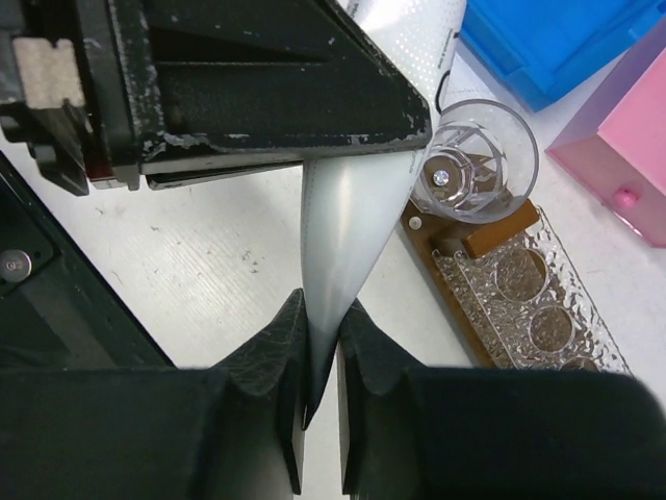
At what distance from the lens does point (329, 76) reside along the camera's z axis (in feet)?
0.325

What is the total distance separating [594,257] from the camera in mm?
400

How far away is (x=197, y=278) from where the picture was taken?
1.253 ft

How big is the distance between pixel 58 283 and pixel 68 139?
366 millimetres

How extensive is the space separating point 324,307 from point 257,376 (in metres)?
0.043

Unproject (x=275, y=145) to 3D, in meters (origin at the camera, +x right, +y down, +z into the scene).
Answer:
(-0.012, -0.022, 0.089)

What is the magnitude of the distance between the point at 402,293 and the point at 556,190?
181mm

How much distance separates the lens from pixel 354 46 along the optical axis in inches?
4.05

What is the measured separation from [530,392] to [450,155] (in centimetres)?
34.7

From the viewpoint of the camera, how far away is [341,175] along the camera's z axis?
11.1cm

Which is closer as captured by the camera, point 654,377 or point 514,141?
point 514,141

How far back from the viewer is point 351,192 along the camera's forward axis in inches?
4.38

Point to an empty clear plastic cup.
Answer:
[474,156]

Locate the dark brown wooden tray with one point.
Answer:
(449,293)

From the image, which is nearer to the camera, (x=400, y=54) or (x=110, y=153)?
(x=110, y=153)

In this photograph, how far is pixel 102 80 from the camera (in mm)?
66

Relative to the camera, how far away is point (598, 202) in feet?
1.307

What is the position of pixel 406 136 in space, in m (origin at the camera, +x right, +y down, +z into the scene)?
(0.021, -0.030, 0.111)

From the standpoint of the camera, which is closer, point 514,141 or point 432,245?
point 514,141
